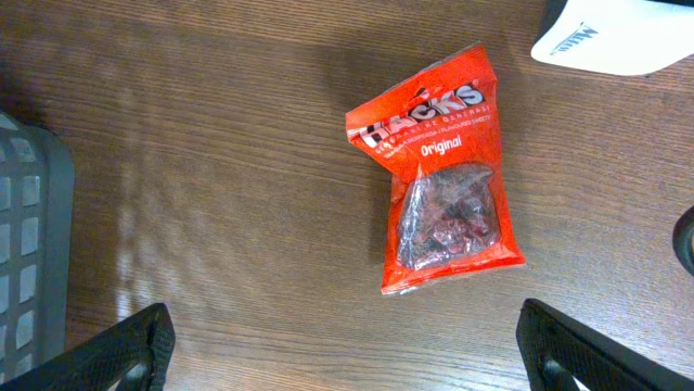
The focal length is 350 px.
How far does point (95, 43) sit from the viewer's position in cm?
28.4

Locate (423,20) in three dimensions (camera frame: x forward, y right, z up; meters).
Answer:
(0.266, 0.057, 0.134)

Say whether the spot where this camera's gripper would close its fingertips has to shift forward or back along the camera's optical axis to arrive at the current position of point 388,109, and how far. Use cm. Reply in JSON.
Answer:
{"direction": "forward", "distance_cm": 13.0}

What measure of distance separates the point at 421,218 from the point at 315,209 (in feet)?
0.302

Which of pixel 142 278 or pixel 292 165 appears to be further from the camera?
pixel 142 278

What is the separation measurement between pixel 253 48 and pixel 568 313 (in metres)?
0.332

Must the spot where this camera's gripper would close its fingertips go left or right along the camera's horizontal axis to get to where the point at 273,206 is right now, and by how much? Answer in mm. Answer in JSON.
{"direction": "left", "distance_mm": 60}

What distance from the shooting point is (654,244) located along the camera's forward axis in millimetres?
275

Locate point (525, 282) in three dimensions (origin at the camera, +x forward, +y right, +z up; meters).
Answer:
(0.285, 0.144, -0.070)

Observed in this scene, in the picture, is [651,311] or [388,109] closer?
[388,109]

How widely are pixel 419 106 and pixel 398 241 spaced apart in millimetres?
92

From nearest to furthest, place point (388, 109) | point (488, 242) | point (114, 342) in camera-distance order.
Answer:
point (114, 342), point (388, 109), point (488, 242)

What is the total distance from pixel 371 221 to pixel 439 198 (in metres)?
0.069

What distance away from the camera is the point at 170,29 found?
0.279m

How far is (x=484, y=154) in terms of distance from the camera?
236 millimetres

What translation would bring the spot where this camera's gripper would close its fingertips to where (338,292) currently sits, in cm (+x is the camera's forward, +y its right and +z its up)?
(20.1, -0.7, -4.7)

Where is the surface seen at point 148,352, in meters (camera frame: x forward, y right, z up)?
(0.083, -0.048, -0.037)

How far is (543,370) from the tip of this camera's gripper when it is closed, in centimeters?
5.0

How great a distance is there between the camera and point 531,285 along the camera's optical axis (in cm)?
28.5

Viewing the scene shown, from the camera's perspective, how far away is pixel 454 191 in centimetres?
23.8

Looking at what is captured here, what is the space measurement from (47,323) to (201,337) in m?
0.124

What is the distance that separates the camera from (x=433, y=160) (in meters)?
0.220

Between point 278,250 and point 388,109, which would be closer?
point 388,109

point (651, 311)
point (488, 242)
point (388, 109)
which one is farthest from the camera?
point (651, 311)

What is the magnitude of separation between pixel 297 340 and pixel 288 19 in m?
0.264

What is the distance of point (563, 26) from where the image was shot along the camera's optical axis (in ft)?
0.704

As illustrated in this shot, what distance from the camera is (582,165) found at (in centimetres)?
27.1
